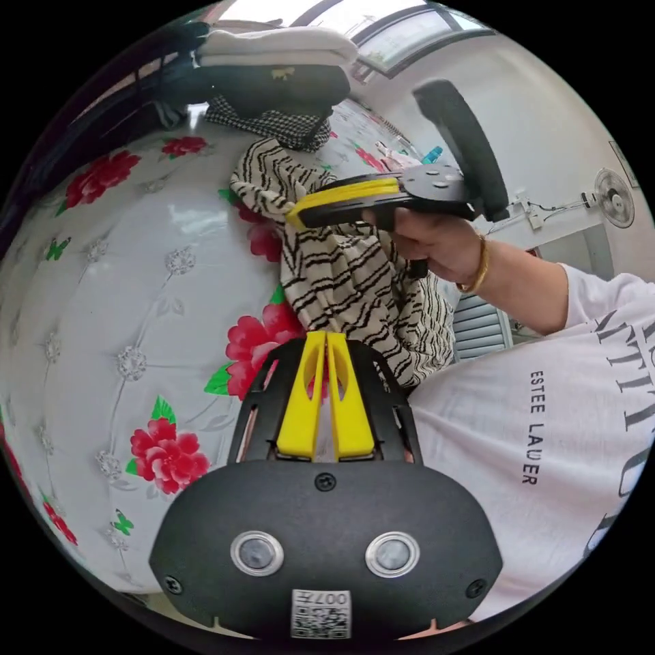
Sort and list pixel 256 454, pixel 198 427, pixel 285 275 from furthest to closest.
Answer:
pixel 285 275
pixel 198 427
pixel 256 454

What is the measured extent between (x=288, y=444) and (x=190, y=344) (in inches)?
5.89

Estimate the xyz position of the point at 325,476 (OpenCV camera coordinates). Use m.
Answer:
(-0.001, 0.043, 0.048)

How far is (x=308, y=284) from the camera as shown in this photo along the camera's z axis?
21.2 centimetres

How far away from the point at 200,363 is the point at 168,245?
12.8 centimetres

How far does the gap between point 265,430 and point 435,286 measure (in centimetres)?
50.4

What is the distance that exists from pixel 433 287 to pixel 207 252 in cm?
46.5

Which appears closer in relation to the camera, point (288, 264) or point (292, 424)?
point (292, 424)

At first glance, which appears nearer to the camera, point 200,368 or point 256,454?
point 256,454

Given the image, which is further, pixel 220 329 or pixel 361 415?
pixel 220 329

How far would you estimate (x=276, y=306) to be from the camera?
0.207m

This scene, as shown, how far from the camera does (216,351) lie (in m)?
0.166

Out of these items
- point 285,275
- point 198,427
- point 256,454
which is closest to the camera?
point 256,454

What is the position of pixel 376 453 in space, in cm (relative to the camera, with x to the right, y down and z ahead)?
(1.8, 4.4, 6.1)

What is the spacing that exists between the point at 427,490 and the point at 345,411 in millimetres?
43

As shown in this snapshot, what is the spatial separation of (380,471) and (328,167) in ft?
1.582

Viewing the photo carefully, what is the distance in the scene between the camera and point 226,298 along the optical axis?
0.573 ft

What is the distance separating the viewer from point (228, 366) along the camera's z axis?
170mm

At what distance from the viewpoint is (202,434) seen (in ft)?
0.463

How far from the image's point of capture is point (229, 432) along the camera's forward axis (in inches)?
6.09

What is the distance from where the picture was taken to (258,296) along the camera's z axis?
196mm

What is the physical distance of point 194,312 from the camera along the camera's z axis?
15.6 centimetres

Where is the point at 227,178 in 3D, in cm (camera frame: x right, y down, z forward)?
(-14.2, -21.5, 19.4)
